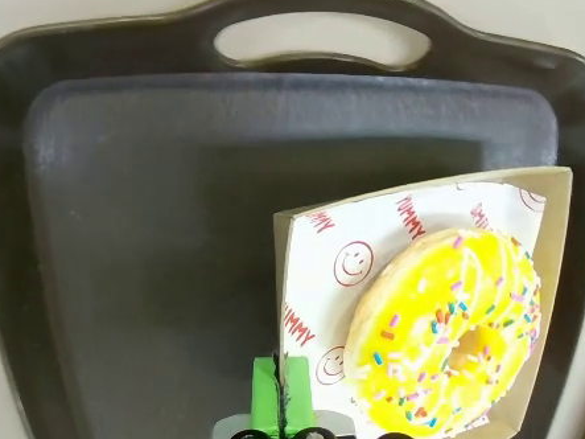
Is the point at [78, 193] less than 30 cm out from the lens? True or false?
true
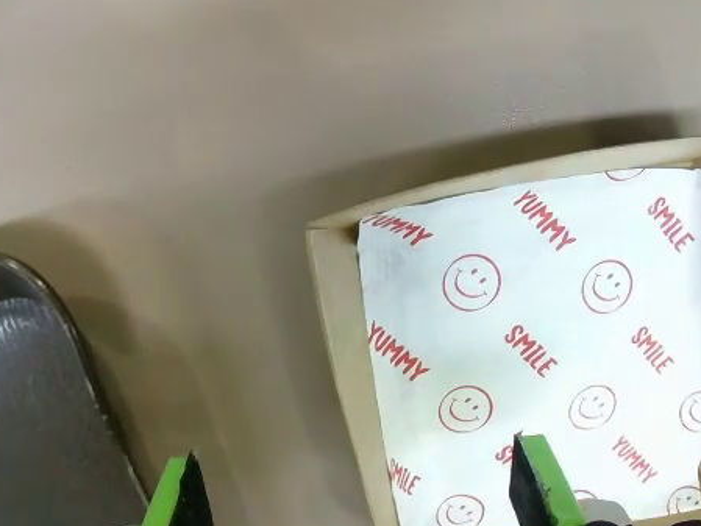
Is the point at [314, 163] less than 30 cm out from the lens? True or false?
true
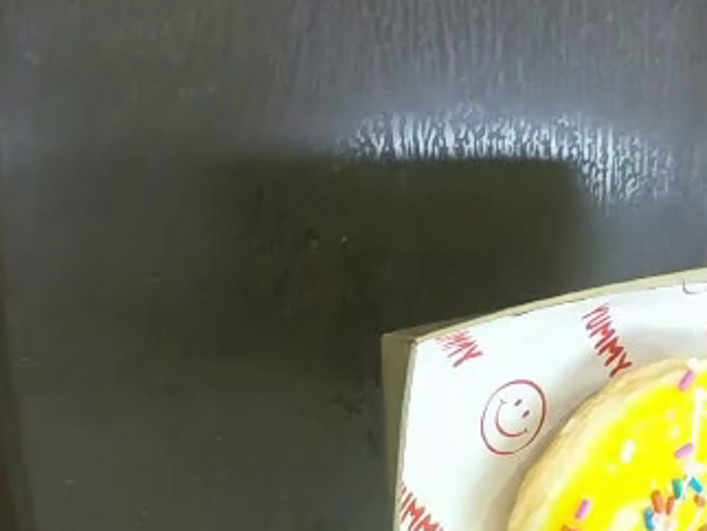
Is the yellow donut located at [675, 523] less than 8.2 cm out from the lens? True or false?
false
